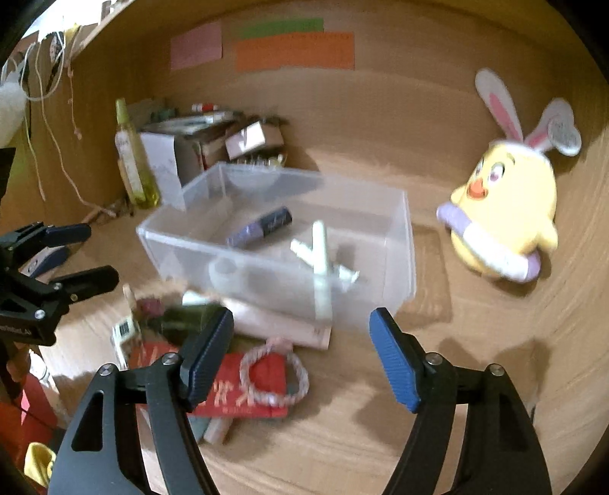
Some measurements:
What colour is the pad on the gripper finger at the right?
Blue

Distance, the small white tube @ (324, 261) to the spot @ (263, 229)?
91 mm

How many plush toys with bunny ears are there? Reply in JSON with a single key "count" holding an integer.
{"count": 1}

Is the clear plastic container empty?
No, it isn't.

